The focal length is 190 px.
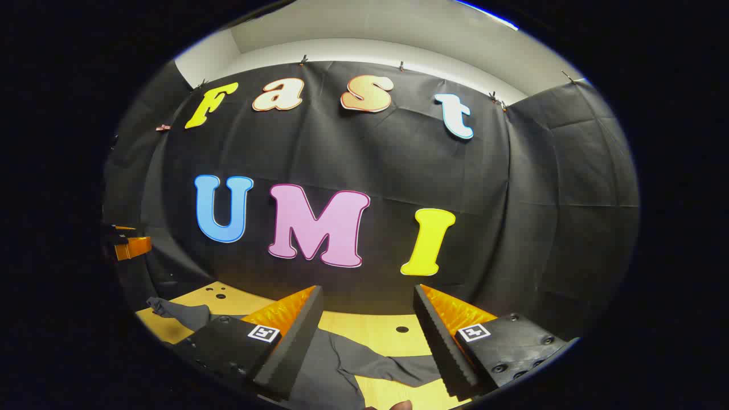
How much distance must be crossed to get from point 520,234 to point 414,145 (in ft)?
2.017

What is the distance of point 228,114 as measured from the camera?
514mm

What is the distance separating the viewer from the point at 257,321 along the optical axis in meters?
0.072

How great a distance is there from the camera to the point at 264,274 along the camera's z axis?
643 mm

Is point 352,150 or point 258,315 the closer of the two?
point 258,315

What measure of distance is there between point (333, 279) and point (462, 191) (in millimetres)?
656

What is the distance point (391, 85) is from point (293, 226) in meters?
0.804

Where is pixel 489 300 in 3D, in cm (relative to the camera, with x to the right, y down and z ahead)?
(53.5, 44.7, 55.4)

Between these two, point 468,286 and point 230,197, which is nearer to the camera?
point 230,197

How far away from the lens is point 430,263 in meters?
0.665

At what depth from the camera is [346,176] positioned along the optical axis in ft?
2.063

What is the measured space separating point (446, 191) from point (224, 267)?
104.4 cm

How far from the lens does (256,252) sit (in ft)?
2.031

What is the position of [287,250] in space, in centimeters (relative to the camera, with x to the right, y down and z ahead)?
(-29.2, 17.6, 62.7)

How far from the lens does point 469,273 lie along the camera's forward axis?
26.88 inches

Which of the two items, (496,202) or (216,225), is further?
(496,202)

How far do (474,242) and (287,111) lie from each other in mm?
989

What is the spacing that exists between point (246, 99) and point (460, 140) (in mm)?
983

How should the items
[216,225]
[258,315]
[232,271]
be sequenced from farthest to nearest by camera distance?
[232,271]
[216,225]
[258,315]

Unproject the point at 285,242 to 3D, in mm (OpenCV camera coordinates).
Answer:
(-297, 140, 622)

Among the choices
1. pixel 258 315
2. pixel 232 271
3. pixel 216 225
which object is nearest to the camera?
pixel 258 315

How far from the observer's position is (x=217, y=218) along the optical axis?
1.833 ft

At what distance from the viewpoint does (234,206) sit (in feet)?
1.862
